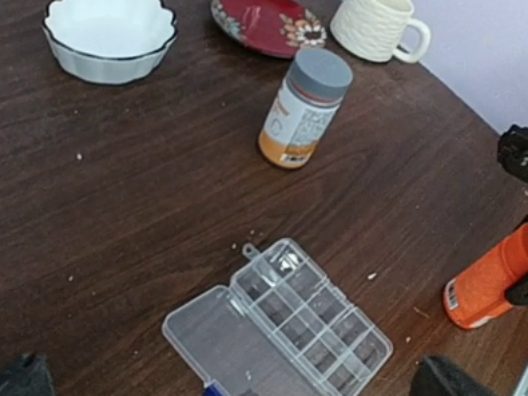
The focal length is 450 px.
Question: To centre the orange bottle at [473, 294], which direction would be counterproductive to pan, right or left?
a: left
b: right
Answer: a: left

Question: To tow the white bowl at [107, 34] further from the centre of the photo, which side of it should the rope be tied to, right or left?
a: right
b: left
Answer: b: left

Question: If the photo were rotated a quarter turn clockwise, would the white bowl at [107, 34] end up nearer the bottom or top?
a: bottom
b: top
Answer: b: top

